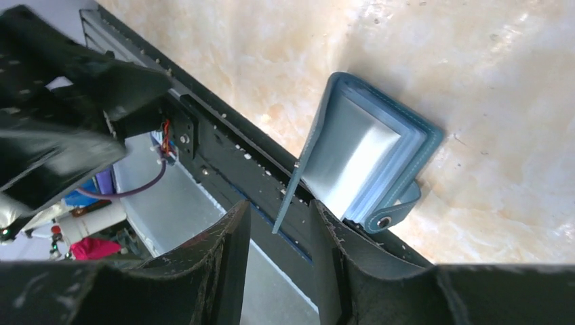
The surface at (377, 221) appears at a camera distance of 20.3 cm.
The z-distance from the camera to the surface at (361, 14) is 19.0 cm.
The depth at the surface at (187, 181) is 46.8 cm.
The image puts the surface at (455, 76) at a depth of 16.5 cm.
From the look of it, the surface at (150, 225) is 71.7 cm from the camera.
